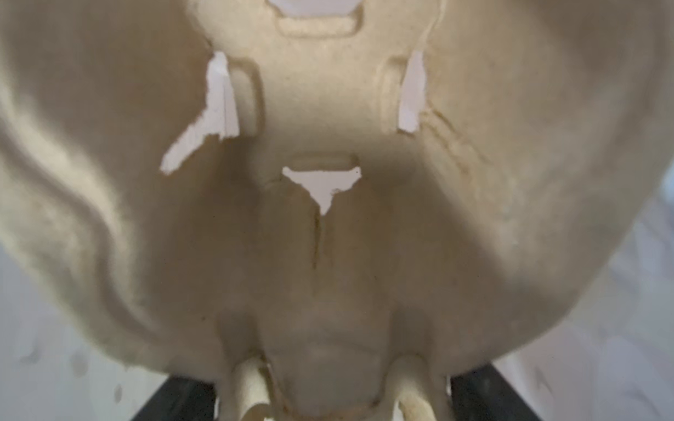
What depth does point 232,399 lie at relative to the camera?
86 millimetres

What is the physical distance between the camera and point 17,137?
0.052m

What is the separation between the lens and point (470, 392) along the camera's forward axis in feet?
0.276

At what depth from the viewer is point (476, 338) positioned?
86 mm

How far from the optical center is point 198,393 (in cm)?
8.5

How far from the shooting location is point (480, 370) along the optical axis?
8.6cm

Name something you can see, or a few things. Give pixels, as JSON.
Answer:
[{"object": "pulp cup tray", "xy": [299, 76]}]

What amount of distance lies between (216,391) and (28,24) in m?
0.072

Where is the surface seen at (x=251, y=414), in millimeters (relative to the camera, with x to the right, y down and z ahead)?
(-20, 43, 92)

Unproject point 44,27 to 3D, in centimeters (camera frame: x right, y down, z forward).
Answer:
(-4.1, -2.4, 4.8)

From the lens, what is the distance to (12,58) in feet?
0.157

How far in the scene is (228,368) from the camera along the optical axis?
0.086 m
